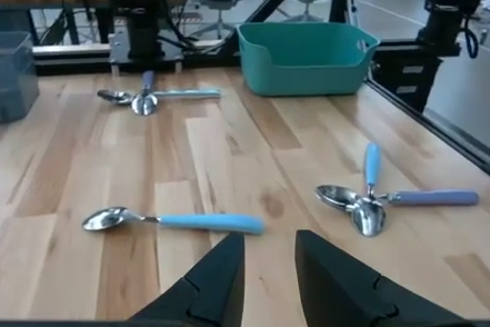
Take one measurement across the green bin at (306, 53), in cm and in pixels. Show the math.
True size ≈ 19.3 cm
Edges: (240, 58), (370, 58)
Size in pixels = 370 − 240 = 130 px
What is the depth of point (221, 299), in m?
0.064
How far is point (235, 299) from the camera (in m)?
0.071
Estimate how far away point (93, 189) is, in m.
0.358
